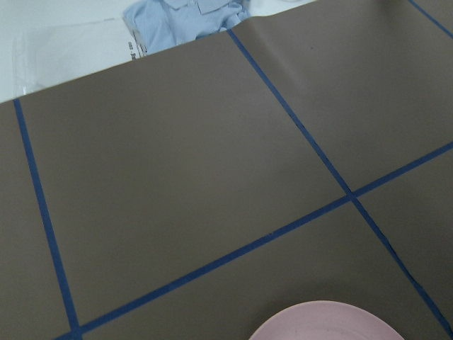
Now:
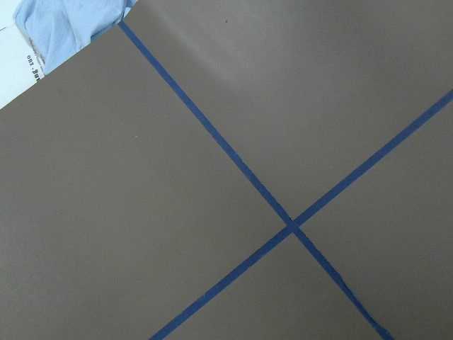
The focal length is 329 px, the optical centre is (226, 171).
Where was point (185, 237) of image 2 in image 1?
[261, 187]
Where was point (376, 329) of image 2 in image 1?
[415, 286]
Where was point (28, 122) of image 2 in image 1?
[140, 78]
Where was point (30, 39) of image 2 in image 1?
[133, 31]
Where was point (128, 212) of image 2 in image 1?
[215, 159]
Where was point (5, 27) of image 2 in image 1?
[112, 19]
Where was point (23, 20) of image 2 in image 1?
[133, 16]
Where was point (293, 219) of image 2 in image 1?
[352, 191]
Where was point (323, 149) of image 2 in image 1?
[378, 146]
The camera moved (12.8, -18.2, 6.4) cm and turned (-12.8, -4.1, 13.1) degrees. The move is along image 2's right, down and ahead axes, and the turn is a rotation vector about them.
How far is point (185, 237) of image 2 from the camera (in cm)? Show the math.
In image 1: (261, 187)
Lens distortion: small
Without the rotation = (261, 187) rotated by (12.8, 4.1, -13.1) degrees = (280, 102)
Parallax in y = 102 - 237 = -135 px
Pixels from centre = 102 - 171 = -69 px
Depth = (focal length * move down - pixels from centre * move ahead) / parallax = (329 * (-18.2) - (-69) * 6.4) / (-135) = (-5987.8 - (-441.6)) / (-135) = -5546.2 / (-135) = 41.1 cm
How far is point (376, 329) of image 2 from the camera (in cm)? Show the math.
In image 1: (415, 286)
Lens distortion: small
Without the rotation = (415, 286) rotated by (12.8, 4.1, -13.1) degrees = (453, 164)
Parallax in y = 164 - 329 = -165 px
Pixels from centre = 164 - 171 = -7 px
Depth = (focal length * move down - pixels from centre * move ahead) / parallax = (329 * (-18.2) - (-7) * 6.4) / (-165) = (-5987.8 - (-44.8)) / (-165) = -5943 / (-165) = 36.0 cm
